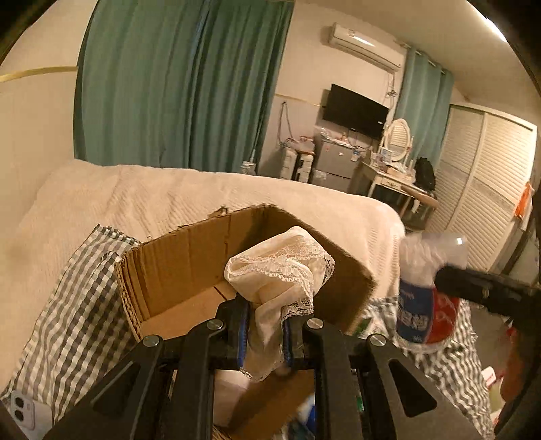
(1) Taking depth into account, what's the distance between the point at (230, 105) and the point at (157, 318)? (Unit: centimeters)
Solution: About 194.9 cm, straight-line.
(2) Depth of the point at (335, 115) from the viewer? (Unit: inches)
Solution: Maybe 73.4 in.
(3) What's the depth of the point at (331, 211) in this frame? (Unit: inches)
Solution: It's roughly 24.4 in from the lens.
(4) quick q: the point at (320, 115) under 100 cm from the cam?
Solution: nope
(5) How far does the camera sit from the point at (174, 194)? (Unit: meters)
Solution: Around 0.530 m.
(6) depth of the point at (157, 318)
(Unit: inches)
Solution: The depth is 10.9 in.
